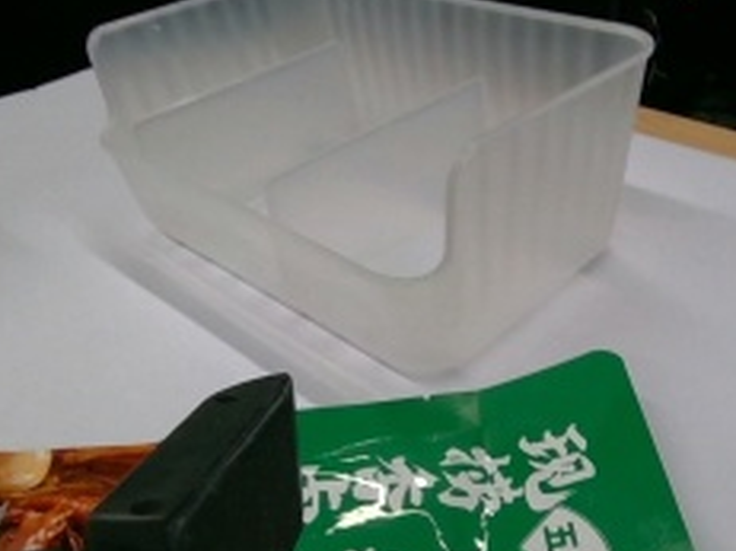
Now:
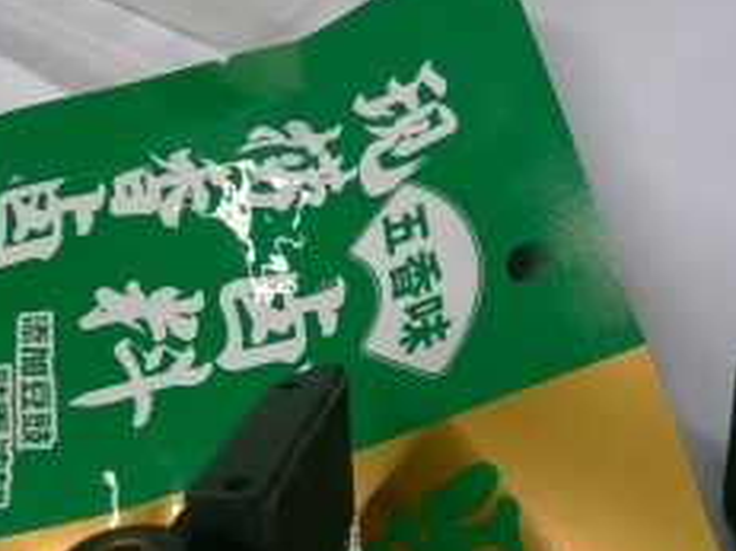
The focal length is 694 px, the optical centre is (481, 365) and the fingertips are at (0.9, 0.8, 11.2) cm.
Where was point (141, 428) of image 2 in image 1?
out of view
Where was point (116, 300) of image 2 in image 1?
out of view
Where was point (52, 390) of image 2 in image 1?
out of view
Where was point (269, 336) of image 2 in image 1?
out of view
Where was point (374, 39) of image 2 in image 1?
[532, 401]
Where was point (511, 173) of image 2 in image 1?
[633, 511]
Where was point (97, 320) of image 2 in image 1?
out of view
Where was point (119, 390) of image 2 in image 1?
out of view
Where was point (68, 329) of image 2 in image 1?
out of view
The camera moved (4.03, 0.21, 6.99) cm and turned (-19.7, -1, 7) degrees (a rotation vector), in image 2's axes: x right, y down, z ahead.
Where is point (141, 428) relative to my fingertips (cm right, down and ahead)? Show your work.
Same point in image 1: out of view, so can't triangulate
Estimated depth ≈ 11.8 cm
Right of the camera = (x - centre x) × depth / focal length = (141 - 481) × 11.8 / 694 = -5.8 cm
Down from the camera = (y - centre y) × depth / focal length = (428 - 365) × 11.8 / 694 = 1.1 cm
From the fingertips = (right, down, depth) - fingertips = (-5.8, 1.1, 11.8) - (0.9, 0.8, 11.2) = (-6.7, 0.3, 0.6) cm
Between the fingers? no
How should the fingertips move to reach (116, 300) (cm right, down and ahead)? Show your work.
Same point in image 1: out of view, so can't triangulate
Estimated depth ≈ 12.9 cm
Right of the camera = (x - centre x) × depth / focal length = (116 - 481) × 12.9 / 694 = -6.8 cm
Down from the camera = (y - centre y) × depth / focal length = (300 - 365) × 12.9 / 694 = -1.2 cm
From the fingertips = (right, down, depth) - fingertips = (-6.8, -1.2, 12.9) - (0.9, 0.8, 11.2) = (-7.7, -2.0, 1.7) cm
Between the fingers? no
